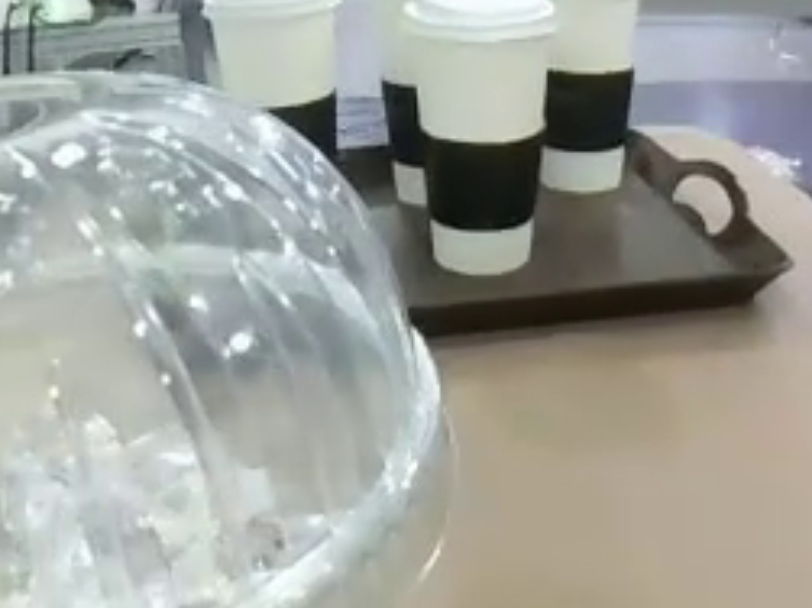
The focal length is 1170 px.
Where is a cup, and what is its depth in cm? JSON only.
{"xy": [483, 37], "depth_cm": 61.3}
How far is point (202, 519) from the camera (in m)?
0.093
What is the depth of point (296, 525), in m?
0.095
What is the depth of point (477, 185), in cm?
66.8
